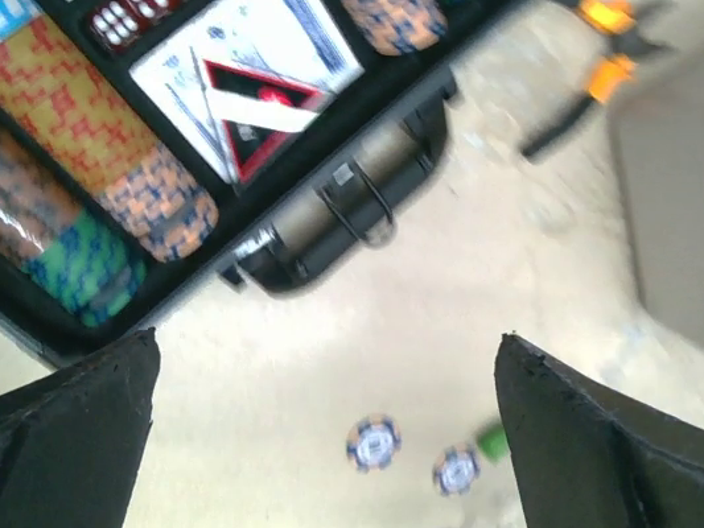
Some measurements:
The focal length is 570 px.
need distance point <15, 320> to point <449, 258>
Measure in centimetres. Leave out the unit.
24.9
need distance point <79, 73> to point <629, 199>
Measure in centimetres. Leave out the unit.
35.9
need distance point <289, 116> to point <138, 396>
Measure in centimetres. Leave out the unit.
17.7
